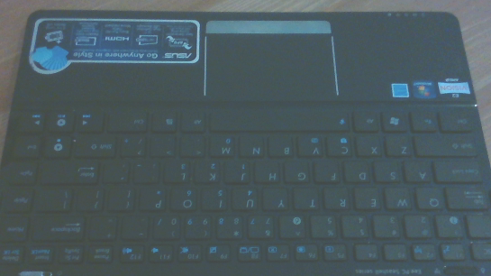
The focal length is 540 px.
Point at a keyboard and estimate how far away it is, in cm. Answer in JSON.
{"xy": [245, 196], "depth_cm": 33.0}
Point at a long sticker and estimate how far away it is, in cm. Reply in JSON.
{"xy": [114, 45], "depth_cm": 36.6}
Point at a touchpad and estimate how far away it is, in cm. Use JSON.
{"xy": [270, 59], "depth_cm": 36.7}
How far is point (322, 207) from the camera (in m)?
0.328
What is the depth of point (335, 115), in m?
0.351
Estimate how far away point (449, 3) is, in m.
0.397
